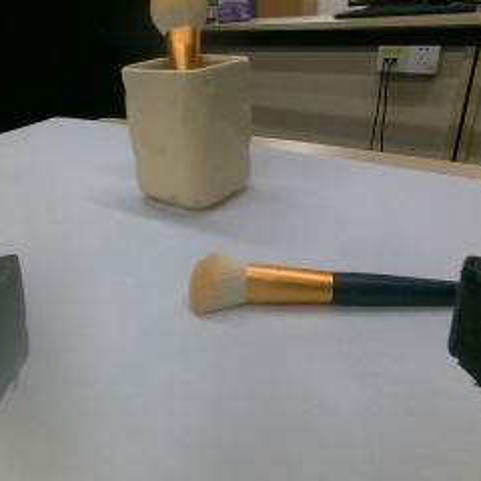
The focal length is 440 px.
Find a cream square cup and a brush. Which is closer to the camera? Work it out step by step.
Cream square cup: at (187, 105), depth ~ 30.6 cm
Brush: at (231, 283), depth ~ 23.3 cm
Comparison: 23.3 < 30.6
Closer to the camera: brush
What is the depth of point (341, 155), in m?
0.51
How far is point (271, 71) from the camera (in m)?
1.54
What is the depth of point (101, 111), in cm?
137.8
